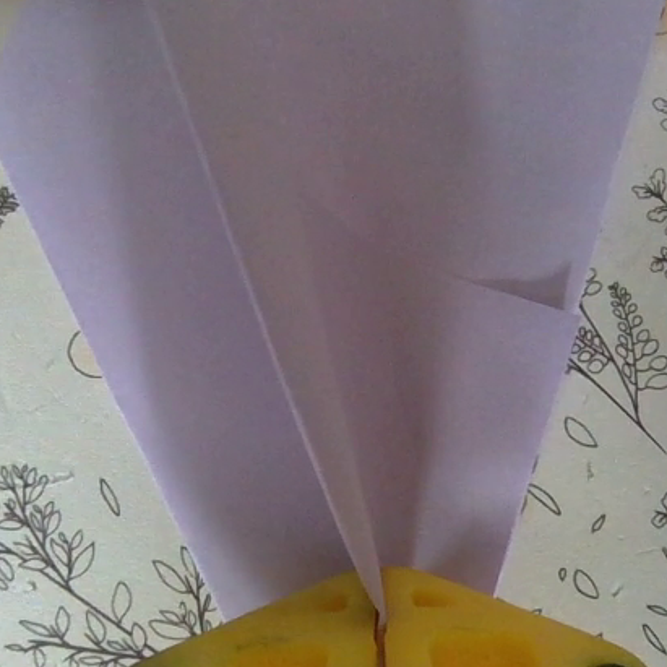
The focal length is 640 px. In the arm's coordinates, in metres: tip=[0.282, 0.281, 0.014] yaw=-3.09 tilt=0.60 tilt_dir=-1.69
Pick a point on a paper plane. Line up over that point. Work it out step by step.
Paper plane: at (367, 262)
Going straight down, the gripper lands at: (377, 596)
Error right in the image ≈ 0.000 m
Error up in the image ≈ 0.051 m
Image right, in the arm's axes = (cos(yaw), sin(yaw)) = (cos(-3.09), sin(-3.09)) = (-0.999, -0.052)
Image up, in the arm's axes = (-sin(yaw), cos(yaw)) = (0.052, -0.999)
Move = error right * image right + error up * image up = 0.000 * (-0.999, -0.052) + 0.051 * (0.052, -0.999) = (0.003, -0.051) m
New position = tip + move = (0.282, 0.281) + (0.003, -0.051) = (0.285, 0.230) m
Distance to move = sqrt(0.003^2 + (-0.051)^2) = 0.051 m
Lined up already (within 0.02 m)? 0.051 >= 0.02, so no
